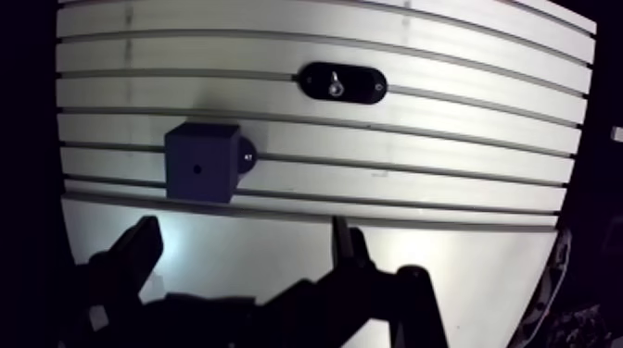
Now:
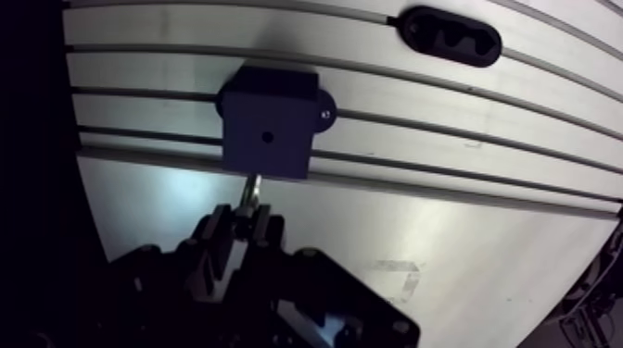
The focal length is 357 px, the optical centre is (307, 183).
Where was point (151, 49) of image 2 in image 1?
[119, 111]
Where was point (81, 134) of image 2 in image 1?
[65, 181]
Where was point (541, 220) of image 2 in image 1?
[468, 240]
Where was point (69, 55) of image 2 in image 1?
[59, 116]
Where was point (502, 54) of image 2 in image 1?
[390, 90]
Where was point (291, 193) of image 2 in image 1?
[229, 228]
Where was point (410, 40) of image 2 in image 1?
[308, 90]
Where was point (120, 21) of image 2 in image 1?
[97, 89]
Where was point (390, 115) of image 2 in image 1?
[302, 154]
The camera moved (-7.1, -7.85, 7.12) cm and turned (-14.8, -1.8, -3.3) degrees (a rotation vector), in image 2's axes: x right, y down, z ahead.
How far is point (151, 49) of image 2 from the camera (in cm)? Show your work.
Same point in image 1: (119, 111)
Lens distortion: too large to triangulate
Depth: about 31.5 cm
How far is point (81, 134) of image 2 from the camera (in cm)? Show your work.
Same point in image 1: (65, 181)
Lens distortion: too large to triangulate
Depth: about 36.4 cm
